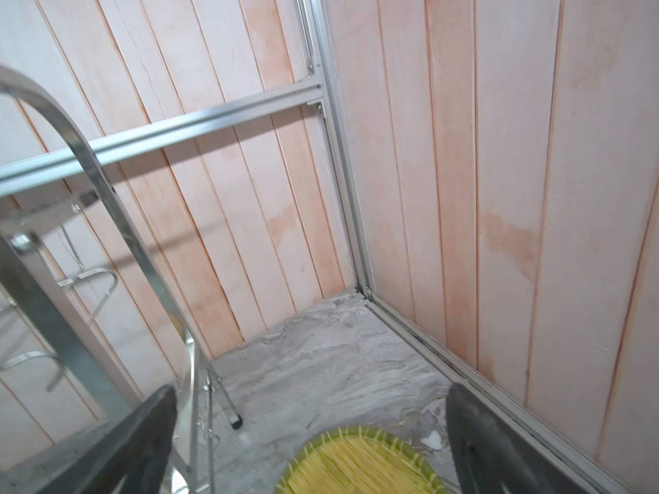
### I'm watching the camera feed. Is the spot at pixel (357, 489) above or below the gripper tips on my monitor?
Below

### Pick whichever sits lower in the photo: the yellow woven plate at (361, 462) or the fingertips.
The yellow woven plate at (361, 462)

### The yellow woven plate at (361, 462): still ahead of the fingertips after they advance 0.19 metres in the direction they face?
Nope

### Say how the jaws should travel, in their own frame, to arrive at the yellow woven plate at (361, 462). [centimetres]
right 5.8, down 24.4, forward 10.3

